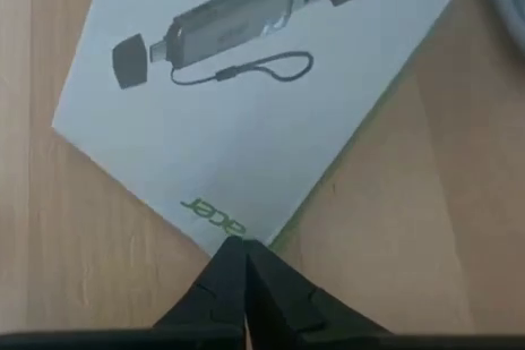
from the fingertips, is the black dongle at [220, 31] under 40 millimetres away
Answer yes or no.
no
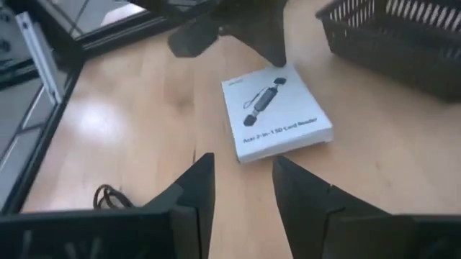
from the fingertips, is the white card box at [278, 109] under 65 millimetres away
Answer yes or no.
no
